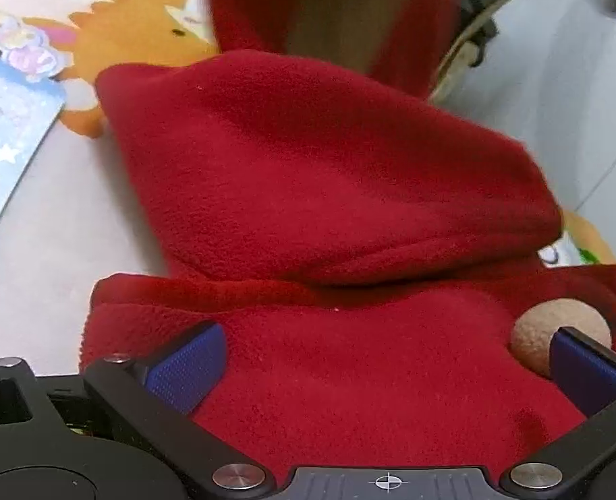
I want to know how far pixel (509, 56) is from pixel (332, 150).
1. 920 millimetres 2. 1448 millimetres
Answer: 2.
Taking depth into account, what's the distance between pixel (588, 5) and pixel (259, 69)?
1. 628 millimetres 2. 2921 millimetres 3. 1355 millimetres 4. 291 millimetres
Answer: 3.
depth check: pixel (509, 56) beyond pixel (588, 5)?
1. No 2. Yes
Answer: 2.
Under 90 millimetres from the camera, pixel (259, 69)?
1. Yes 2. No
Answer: 2.
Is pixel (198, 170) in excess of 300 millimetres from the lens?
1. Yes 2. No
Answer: 2.
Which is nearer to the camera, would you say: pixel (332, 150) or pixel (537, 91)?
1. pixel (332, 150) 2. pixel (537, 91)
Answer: 1.
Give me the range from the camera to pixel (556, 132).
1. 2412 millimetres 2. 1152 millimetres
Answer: 2.
